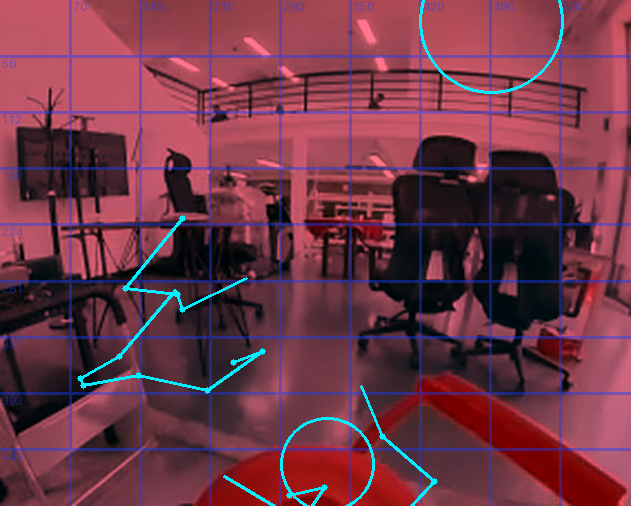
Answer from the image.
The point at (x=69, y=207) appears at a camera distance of 2.98 m.
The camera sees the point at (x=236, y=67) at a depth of 7.21 m.
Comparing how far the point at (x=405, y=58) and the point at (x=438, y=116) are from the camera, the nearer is the point at (x=438, y=116).
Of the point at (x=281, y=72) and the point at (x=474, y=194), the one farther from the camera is the point at (x=281, y=72).
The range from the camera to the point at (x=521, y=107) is 5.30 m.
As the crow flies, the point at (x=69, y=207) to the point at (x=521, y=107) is 6.64 m.
